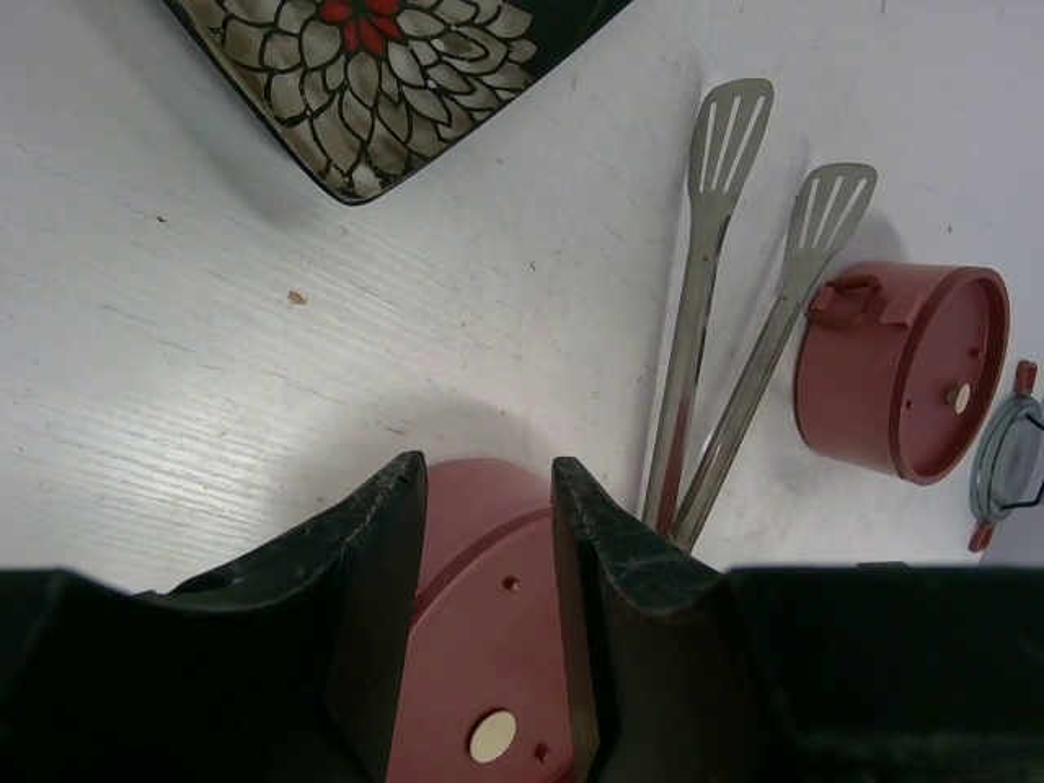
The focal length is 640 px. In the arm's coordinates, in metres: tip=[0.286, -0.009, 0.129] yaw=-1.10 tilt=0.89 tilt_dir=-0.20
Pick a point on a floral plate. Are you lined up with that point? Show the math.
Floral plate: pixel (364, 85)
Going straight down, the gripper lands at: (311, 385)
Offset right in the image: about 0.020 m
Offset up in the image: about 0.105 m
Image right, in the arm's axes = (cos(yaw), sin(yaw)) = (cos(-1.10), sin(-1.10)) = (0.454, -0.891)
Image up, in the arm's axes = (-sin(yaw), cos(yaw)) = (0.891, 0.454)
Move = offset right * image right + offset up * image up = 0.020 * (0.454, -0.891) + 0.105 * (0.891, 0.454) = (0.103, 0.030) m
Goal = tip + move = (0.286, -0.009) + (0.103, 0.030) = (0.389, 0.021) m
Distance to move = sqrt(0.103^2 + 0.030^2) = 0.107 m
Lined up (within 0.02 m)? 0.107 >= 0.02, so no
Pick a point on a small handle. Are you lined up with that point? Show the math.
Small handle: pixel (860, 281)
Going straight down, the gripper lands at: (311, 385)
Offset right in the image: about 0.340 m
Offset up in the image: about 0.029 m
Image right, in the arm's axes = (cos(yaw), sin(yaw)) = (cos(-1.10), sin(-1.10)) = (0.454, -0.891)
Image up, in the arm's axes = (-sin(yaw), cos(yaw)) = (0.891, 0.454)
Move = offset right * image right + offset up * image up = 0.340 * (0.454, -0.891) + 0.029 * (0.891, 0.454) = (0.180, -0.290) m
Goal = tip + move = (0.286, -0.009) + (0.180, -0.290) = (0.466, -0.299) m
Distance to move = sqrt(0.180^2 + (-0.290)^2) = 0.341 m
Lined up (within 0.02 m)? 0.341 >= 0.02, so no
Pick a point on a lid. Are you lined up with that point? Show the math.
Lid: pixel (951, 362)
Going straight down, the gripper lands at: (311, 385)
Offset right in the image: about 0.408 m
Offset up in the image: about -0.026 m (as if seen from straight overhead; perspective puts the point's pixel above the landing spot)
Image right, in the arm's axes = (cos(yaw), sin(yaw)) = (cos(-1.10), sin(-1.10)) = (0.454, -0.891)
Image up, in the arm's axes = (-sin(yaw), cos(yaw)) = (0.891, 0.454)
Move = offset right * image right + offset up * image up = 0.408 * (0.454, -0.891) + (-0.026) * (0.891, 0.454) = (0.162, -0.375) m
Goal = tip + move = (0.286, -0.009) + (0.162, -0.375) = (0.448, -0.384) m
Distance to move = sqrt(0.162^2 + (-0.375)^2) = 0.408 m
Lined up (within 0.02 m)? 0.408 >= 0.02, so no
